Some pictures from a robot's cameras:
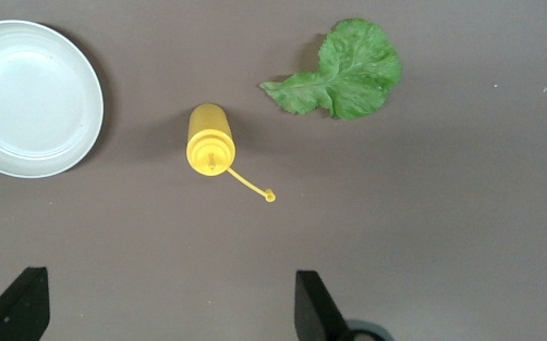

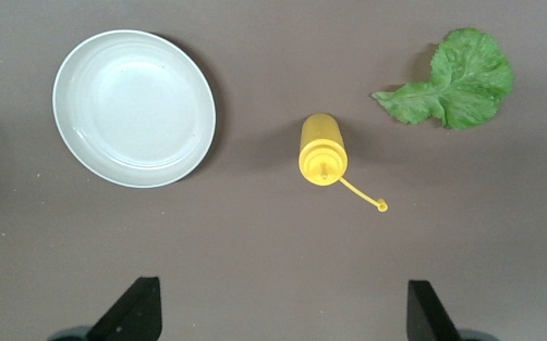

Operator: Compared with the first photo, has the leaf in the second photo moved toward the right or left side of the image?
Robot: right
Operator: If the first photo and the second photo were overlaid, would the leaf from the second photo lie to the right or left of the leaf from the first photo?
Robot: right
